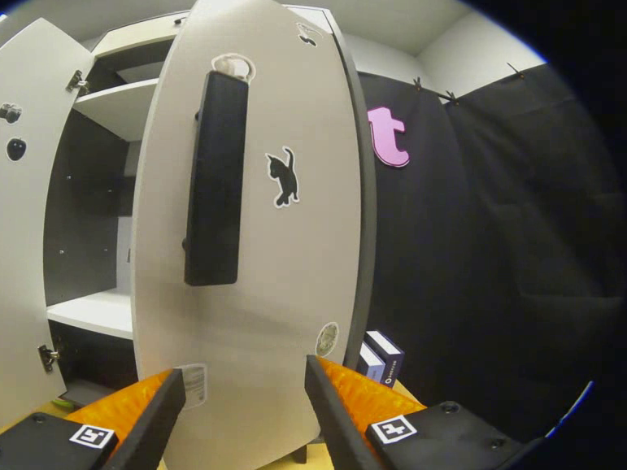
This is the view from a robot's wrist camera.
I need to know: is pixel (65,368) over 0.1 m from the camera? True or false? true
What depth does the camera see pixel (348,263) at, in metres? 0.315 m
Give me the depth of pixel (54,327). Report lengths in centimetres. 26.3 cm
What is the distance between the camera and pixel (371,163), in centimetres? 34.5 cm
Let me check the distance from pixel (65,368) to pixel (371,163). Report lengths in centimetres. 70.2 cm
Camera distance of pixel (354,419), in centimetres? 7.8 cm
